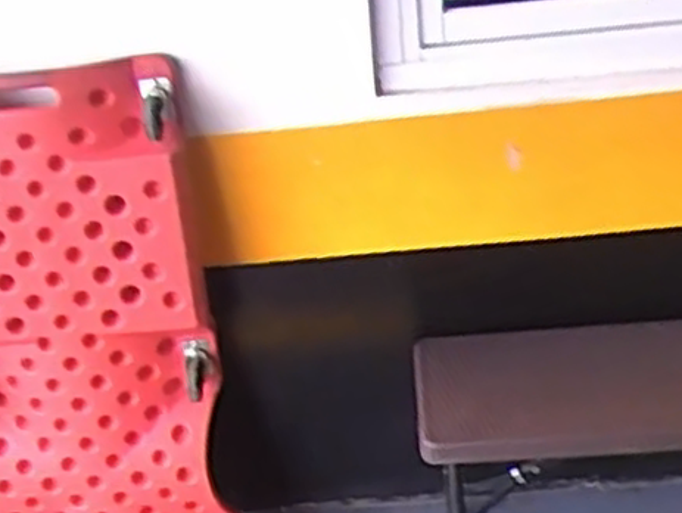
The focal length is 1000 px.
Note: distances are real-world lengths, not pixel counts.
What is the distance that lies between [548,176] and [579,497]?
667 mm

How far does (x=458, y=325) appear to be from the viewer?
5.820ft

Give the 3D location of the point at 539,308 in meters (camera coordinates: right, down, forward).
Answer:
(0.348, 0.092, 1.752)

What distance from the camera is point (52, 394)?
1534 millimetres

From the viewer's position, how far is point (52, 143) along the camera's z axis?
4.438 feet

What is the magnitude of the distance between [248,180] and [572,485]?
88.1 centimetres

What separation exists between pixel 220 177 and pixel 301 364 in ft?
1.71

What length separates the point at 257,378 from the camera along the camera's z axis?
1859 millimetres

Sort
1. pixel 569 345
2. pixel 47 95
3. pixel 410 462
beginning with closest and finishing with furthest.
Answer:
1. pixel 47 95
2. pixel 569 345
3. pixel 410 462

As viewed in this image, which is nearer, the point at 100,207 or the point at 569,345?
the point at 100,207

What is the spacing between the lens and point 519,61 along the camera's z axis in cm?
149.4

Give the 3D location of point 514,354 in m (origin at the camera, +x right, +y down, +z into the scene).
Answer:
(0.289, 0.163, 1.661)

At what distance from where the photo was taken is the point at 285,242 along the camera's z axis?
1.57 m

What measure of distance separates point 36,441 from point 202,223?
1.413 ft

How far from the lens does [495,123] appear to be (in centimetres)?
152.4

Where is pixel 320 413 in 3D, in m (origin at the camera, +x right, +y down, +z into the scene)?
(-0.039, 0.297, 1.886)

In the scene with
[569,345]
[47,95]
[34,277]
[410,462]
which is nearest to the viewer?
[47,95]

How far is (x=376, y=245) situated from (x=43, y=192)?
0.53 m

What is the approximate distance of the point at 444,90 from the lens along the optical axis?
1.50m

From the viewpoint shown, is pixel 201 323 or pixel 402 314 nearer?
pixel 201 323

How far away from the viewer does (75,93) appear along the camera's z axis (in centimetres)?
132.6

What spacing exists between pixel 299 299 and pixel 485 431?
0.45m

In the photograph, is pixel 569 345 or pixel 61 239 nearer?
pixel 61 239
